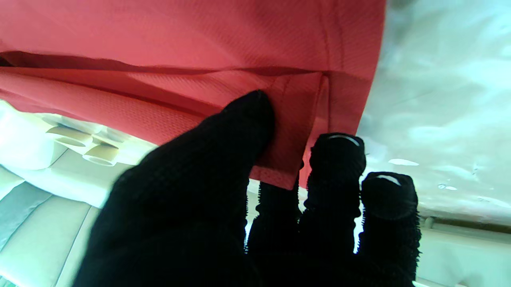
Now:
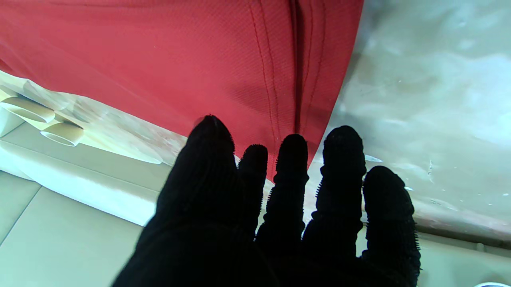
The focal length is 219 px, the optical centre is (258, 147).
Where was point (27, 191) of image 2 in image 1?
[79, 212]
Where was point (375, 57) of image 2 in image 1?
[403, 71]
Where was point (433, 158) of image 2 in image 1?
[478, 159]
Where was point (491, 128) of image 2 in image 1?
out of view
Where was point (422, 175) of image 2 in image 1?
[465, 175]
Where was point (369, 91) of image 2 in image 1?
[398, 102]
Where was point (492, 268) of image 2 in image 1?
out of view
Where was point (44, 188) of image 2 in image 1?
[93, 207]
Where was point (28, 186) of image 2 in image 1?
[80, 207]
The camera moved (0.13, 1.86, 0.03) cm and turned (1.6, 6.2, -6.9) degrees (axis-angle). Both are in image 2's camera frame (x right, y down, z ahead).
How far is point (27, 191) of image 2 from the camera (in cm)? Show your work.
Same point in image 1: (79, 212)
Lens distortion: small
Without the rotation = (79, 212) rotated by (-1.6, -6.2, 6.9) degrees = (26, 200)
Disparity in y = 200 - 191 = 9 px, too small to triangulate
Estimated depth ~ 53.8 cm
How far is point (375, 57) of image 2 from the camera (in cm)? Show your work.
Same point in image 1: (403, 71)
Lens distortion: small
Without the rotation = (403, 71) rotated by (-1.6, -6.2, 6.9) degrees = (377, 98)
Disparity in y = 98 - 57 = 41 px
Pixels from centre = 98 - 147 = -49 px
Depth = (focal length * move down - pixels from centre * move ahead) / disparity = (219 * 1.86 - (-49) * 0.03) / 41 = (407.34 - (-1.47)) / 41 = 408.81 / 41 = 10.0 cm
